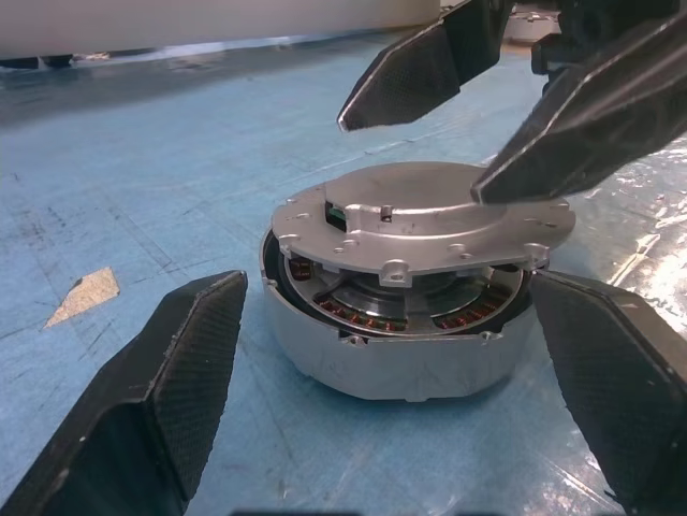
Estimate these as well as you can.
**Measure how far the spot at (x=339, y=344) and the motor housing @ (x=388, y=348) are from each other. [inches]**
0.5in

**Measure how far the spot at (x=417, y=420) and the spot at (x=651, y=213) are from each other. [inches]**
7.4in

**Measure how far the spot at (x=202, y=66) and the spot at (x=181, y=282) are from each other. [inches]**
18.6in

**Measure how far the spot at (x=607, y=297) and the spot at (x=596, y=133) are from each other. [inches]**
1.2in

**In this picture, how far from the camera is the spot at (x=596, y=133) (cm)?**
8.1cm

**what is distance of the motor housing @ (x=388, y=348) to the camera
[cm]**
10.8cm

